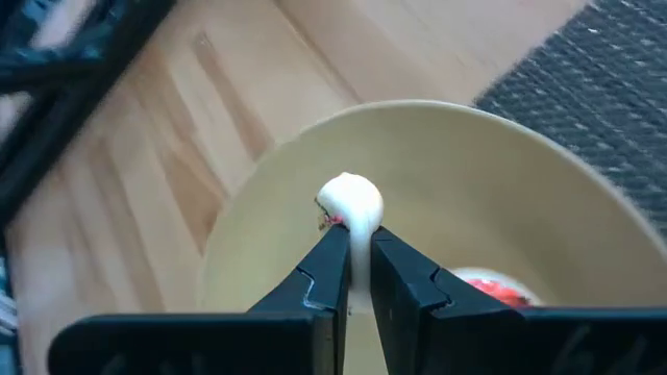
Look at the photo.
How far would I have to move to get from pixel (298, 97) to the tiny cream donut at (350, 203) in a straight line? Measure in centimeters. Just the number.
12

What depth would a depth sensor at the camera report for the tiny cream donut at (350, 203)? Measure in centimeters. Just the number.
10

How far off is pixel (167, 182) from pixel (339, 122)? Measure in centimeters. Just the number.
16

camera to pixel (598, 254) distance pls
Measure in centimeters. Just the number.
11

I want to know how far pixel (339, 122) is from the camera. Measure in centimeters. Just the number.
15

depth of pixel (541, 128)
Measure in centimeters. Just the number.
14

Say the depth of pixel (167, 182). Measure in centimeters. Just the number.
25

